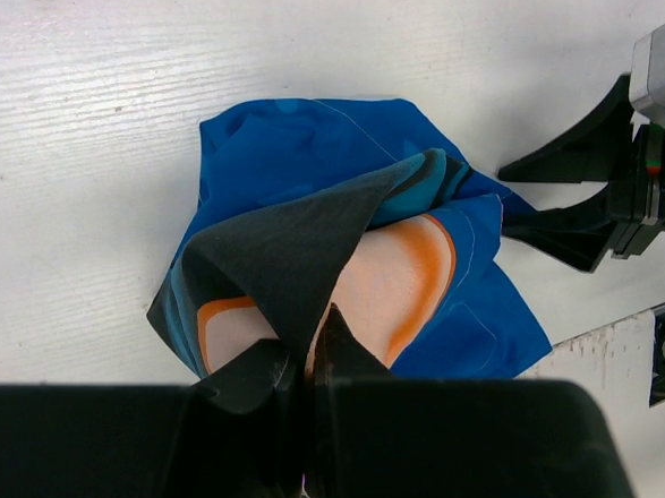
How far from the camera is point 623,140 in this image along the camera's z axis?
28.5 cm

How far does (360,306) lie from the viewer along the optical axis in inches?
6.23

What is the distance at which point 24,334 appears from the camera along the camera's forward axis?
0.263 meters

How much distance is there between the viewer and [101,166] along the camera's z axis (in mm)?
260

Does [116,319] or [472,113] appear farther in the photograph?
[472,113]

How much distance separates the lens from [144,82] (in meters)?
0.259

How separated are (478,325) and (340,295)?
0.252 m

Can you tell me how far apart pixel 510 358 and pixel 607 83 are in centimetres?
25.3

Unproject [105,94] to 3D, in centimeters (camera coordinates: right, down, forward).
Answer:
(-13.0, -8.9, 25.3)

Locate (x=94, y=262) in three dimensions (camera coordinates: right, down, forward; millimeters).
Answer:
(-145, 8, 267)

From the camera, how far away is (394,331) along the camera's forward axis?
0.167 m

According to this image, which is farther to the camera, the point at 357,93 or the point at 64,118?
the point at 357,93

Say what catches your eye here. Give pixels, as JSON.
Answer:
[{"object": "placemat", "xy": [349, 172]}]

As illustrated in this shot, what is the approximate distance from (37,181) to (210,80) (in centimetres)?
11.5

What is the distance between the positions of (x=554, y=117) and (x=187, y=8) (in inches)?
11.55

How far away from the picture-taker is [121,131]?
10.24 inches

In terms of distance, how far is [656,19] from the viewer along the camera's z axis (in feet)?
1.267

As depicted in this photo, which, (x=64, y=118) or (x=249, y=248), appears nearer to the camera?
(x=249, y=248)
